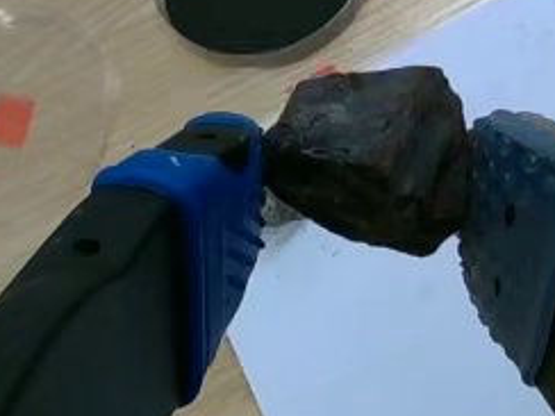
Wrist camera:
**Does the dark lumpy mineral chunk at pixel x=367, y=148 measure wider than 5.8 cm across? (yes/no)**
no

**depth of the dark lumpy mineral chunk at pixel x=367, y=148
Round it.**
13 cm

